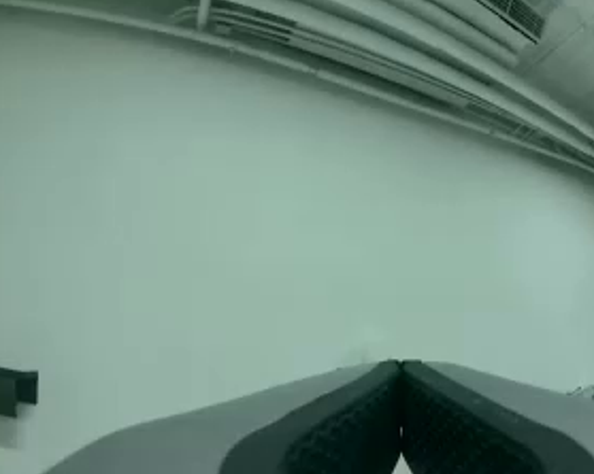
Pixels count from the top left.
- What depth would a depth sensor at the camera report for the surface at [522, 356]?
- 1.53 m
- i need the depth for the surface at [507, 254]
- 1.78 m
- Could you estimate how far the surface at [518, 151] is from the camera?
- 2.25 m
